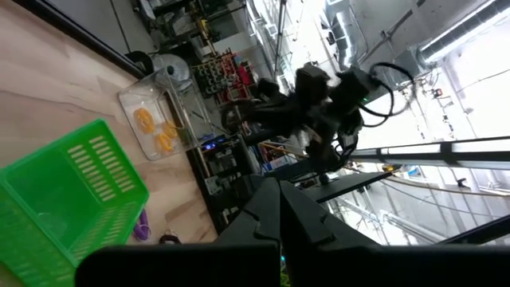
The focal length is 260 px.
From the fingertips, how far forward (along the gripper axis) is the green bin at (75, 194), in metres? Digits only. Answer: 0.168
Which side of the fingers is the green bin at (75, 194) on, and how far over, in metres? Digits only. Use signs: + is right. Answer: -0.227
